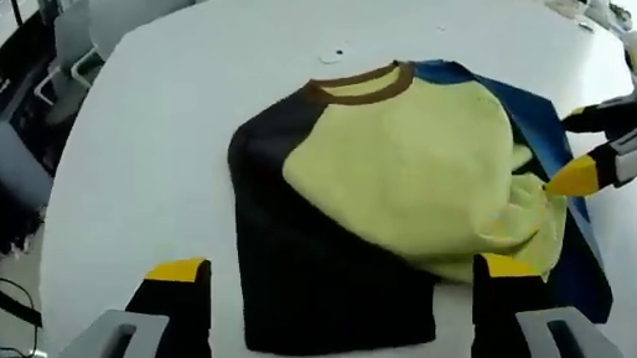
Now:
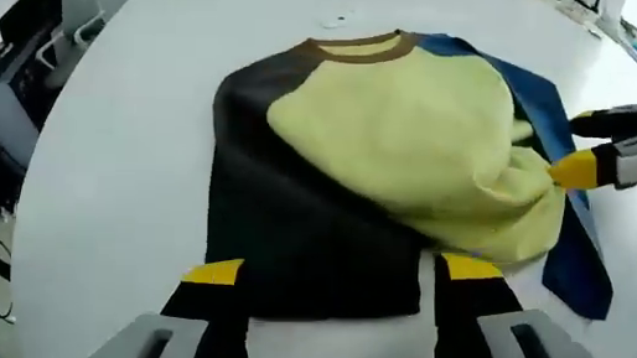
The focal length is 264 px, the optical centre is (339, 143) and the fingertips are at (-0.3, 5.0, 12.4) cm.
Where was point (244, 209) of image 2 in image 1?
[271, 264]
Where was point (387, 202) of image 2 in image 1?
[401, 249]
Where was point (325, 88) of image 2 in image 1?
[333, 134]
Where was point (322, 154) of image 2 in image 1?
[338, 206]
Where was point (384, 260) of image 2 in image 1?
[402, 298]
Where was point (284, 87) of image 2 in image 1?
[294, 137]
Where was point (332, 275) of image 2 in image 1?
[354, 314]
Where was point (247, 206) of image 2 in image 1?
[273, 261]
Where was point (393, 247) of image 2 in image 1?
[409, 286]
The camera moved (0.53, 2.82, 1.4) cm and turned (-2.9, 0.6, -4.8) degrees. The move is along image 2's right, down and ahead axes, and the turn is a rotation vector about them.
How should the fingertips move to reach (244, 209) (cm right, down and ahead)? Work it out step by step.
Match in image 1: (271, 264)
Lens distortion: too large to triangulate
Depth ≈ 15.4 cm
Right of the camera ≈ -5.9 cm
Down from the camera ≈ 4.2 cm
From the fingertips = (right, down, depth) - fingertips = (-5.9, 4.2, 15.4) - (-0.3, 5.0, 12.4) = (-5.6, -0.8, 3.0) cm
Would closing now pinch that exact spot? no
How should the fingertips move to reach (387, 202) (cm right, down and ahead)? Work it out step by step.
Match in image 1: (401, 249)
Lens distortion: too large to triangulate
Depth ≈ 13.9 cm
Right of the camera = (x - centre x) · depth / focal length = (387 - 339) · 13.9 / 264 = 2.5 cm
Down from the camera = (y - centre y) · depth / focal length = (202 - 143) · 13.9 / 264 = 3.1 cm
From the fingertips = (right, down, depth) - fingertips = (2.5, 3.1, 13.9) - (-0.3, 5.0, 12.4) = (2.8, -1.9, 1.5) cm
Would closing now pinch that exact spot? no
